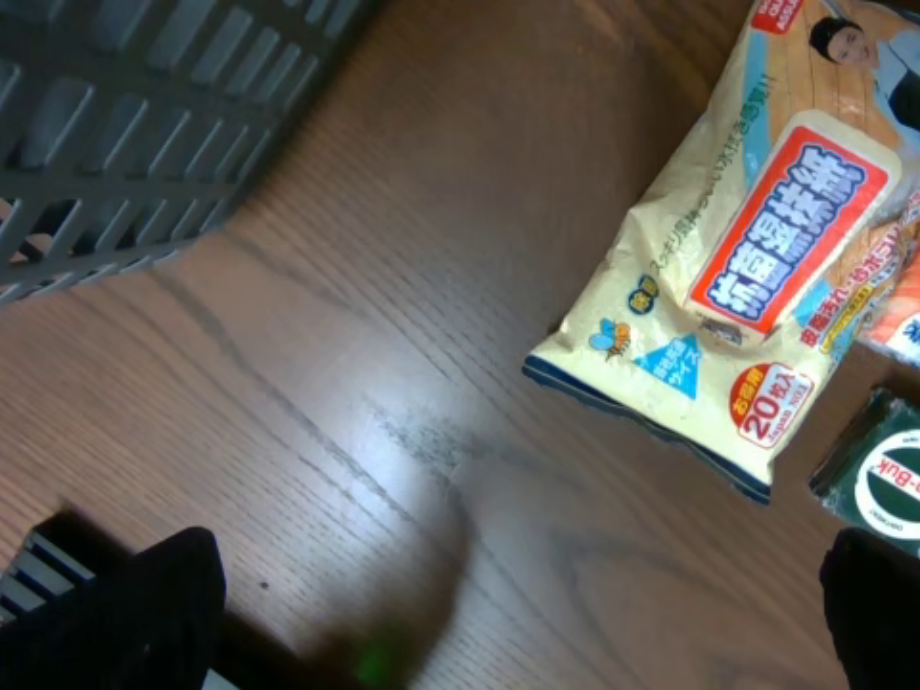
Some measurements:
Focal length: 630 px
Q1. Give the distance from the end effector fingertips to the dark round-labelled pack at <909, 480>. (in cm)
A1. Roughly 26.8 cm.

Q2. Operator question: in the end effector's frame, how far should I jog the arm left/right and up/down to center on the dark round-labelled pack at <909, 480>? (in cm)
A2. Right 18.4 cm; down 11.0 cm.

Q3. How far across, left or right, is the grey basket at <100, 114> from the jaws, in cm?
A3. Left 11.3 cm.

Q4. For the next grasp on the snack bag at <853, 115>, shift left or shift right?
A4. Right.

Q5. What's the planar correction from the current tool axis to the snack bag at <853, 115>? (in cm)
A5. Right 13.1 cm; up 4.7 cm.

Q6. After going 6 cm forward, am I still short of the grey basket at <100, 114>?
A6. Yes.

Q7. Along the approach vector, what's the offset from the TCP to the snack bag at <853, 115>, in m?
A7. Roughly 0.183 m.

